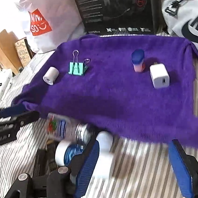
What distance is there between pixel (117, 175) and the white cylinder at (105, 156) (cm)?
3.8 cm
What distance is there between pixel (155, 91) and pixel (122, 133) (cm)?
9.1 cm
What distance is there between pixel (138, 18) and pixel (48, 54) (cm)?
31.2 cm
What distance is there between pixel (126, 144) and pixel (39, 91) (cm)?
23.4 cm
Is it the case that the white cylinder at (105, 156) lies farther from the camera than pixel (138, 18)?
no
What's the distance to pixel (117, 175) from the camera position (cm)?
17.0 cm
